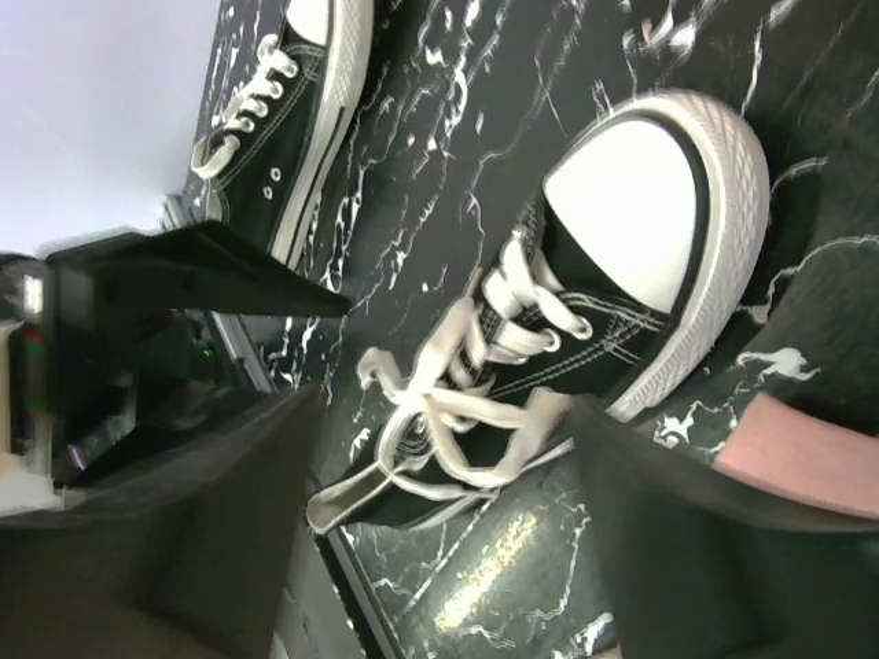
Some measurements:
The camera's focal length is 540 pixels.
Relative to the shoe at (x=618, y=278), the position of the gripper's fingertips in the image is lower.
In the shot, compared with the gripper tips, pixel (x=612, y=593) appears lower.
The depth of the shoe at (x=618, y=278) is 17.9 cm.
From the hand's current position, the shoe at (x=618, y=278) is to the right.
